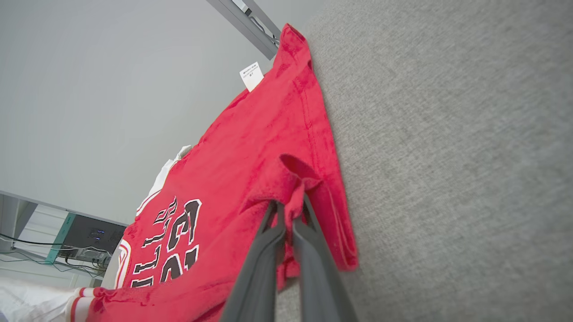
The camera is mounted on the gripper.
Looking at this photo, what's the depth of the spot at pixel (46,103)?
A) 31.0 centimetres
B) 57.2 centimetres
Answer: B
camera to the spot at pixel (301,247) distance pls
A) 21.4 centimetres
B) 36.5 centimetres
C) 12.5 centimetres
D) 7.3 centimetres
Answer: D
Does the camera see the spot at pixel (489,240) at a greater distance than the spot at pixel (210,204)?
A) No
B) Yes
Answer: A
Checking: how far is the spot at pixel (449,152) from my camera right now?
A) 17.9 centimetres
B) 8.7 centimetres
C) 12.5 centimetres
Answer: B
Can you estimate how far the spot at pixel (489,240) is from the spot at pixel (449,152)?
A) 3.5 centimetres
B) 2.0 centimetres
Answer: A
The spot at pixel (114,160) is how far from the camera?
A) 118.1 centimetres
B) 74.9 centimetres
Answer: B
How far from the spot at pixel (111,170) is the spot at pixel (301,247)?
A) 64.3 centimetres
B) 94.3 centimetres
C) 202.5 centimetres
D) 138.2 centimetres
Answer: B
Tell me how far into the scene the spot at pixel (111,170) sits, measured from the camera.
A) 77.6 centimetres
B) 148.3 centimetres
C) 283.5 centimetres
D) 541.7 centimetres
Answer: A
